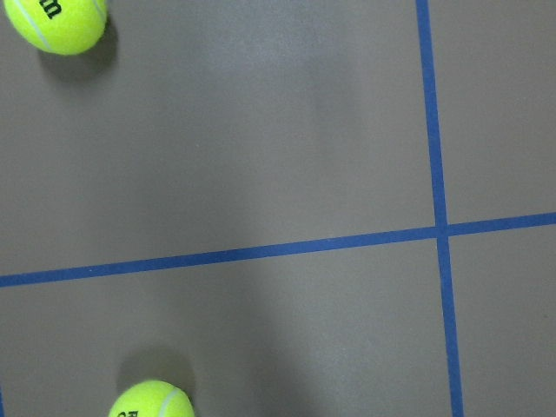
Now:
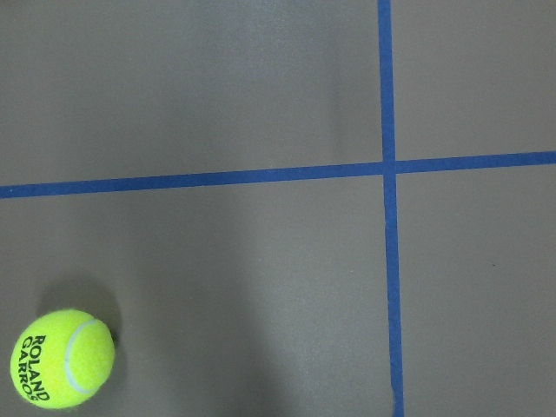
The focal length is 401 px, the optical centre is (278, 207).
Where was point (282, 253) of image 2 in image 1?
[345, 315]
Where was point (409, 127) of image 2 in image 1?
[458, 192]
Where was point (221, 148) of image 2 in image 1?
[283, 221]
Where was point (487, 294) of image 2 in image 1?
[541, 344]
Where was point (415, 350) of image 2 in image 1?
[475, 400]
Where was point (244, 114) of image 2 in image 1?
[303, 189]
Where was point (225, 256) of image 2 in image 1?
[291, 321]
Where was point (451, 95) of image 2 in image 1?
[496, 161]
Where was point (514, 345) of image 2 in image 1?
out of view
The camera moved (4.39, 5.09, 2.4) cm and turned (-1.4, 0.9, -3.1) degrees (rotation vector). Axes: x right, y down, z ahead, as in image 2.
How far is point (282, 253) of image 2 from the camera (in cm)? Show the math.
Match in image 1: (345, 315)
Lens distortion: small
With the camera's turn undone = (345, 315) rotated by (1.4, -0.9, 3.1) degrees = (333, 308)
Shift in y = 308 - 253 = 55 px
Pixels from centre = 308 - 207 = 101 px
Depth = (focal length * move down - pixels from centre * move ahead) / shift = (401 * 5.09 - 101 * 2.4) / 55 = (2041.09 - 242.4) / 55 = 1798.69 / 55 = 32.7 cm
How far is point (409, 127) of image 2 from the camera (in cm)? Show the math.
Match in image 1: (458, 192)
Lens distortion: small
With the camera's turn undone = (458, 192) rotated by (1.4, -0.9, 3.1) degrees = (451, 192)
Shift in y = 192 - 127 = 65 px
Pixels from centre = 192 - 207 = -15 px
Depth = (focal length * move down - pixels from centre * move ahead) / shift = (401 * 5.09 - (-15) * 2.4) / 65 = (2041.09 - (-36)) / 65 = 2077.09 / 65 = 32.0 cm
